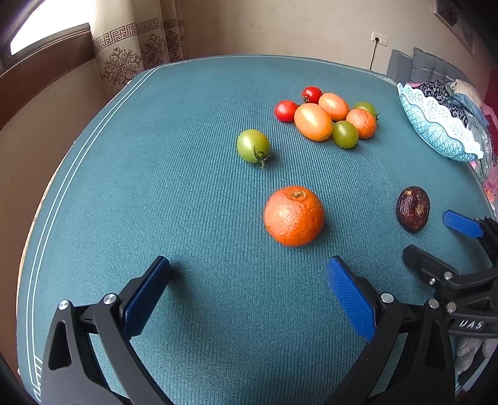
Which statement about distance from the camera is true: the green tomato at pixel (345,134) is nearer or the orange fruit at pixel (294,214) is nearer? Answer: the orange fruit is nearer
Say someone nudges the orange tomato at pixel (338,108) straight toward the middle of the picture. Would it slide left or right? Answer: left
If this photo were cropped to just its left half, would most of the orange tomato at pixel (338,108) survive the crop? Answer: no
